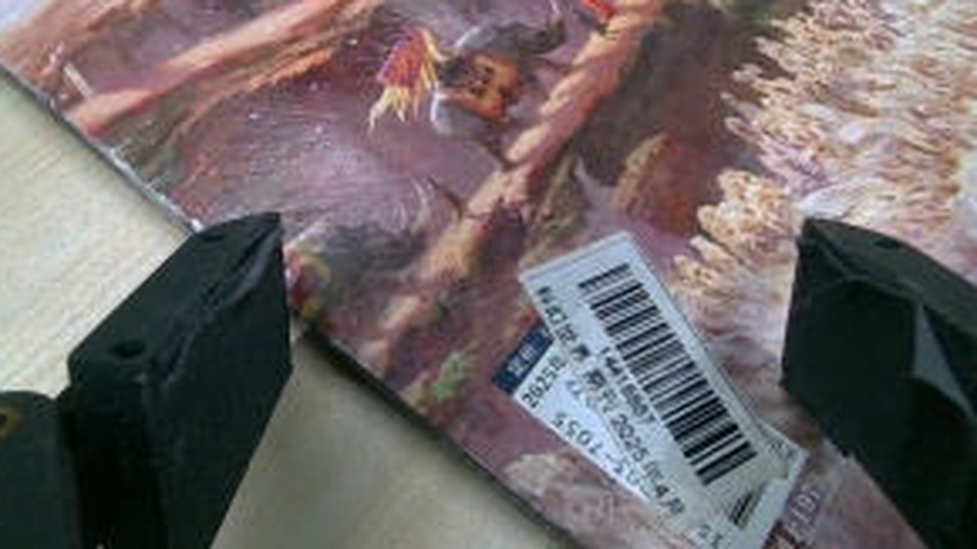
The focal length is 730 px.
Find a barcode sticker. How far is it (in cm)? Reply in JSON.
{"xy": [702, 456], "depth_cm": 9.8}
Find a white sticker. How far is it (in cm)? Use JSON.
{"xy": [533, 378], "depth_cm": 10.0}
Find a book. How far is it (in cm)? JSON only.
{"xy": [550, 52], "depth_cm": 13.0}
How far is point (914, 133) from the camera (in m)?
0.132
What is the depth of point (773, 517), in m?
0.096
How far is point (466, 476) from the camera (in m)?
0.098
